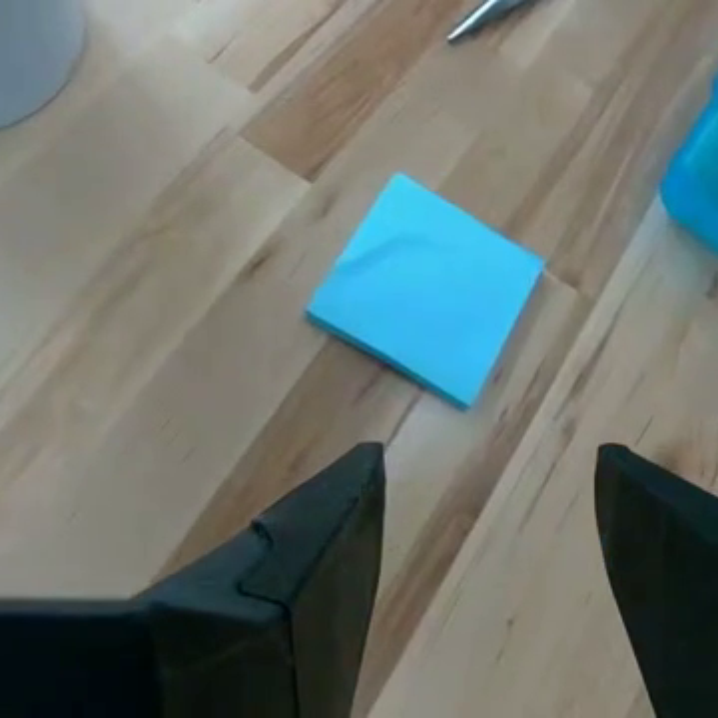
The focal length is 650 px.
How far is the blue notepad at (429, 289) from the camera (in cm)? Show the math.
True size ~ 7.6 cm
Edges: (350, 244), (508, 334)
Apparent size = sqrt((508 - 350)**2 + (334 - 244)**2) = 182 px
Depth = focal length * true size / apparent size = 650 * 7.6 / 182 = 27.1 cm
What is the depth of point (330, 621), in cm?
7.0
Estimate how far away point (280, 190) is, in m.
0.275
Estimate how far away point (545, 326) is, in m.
0.287
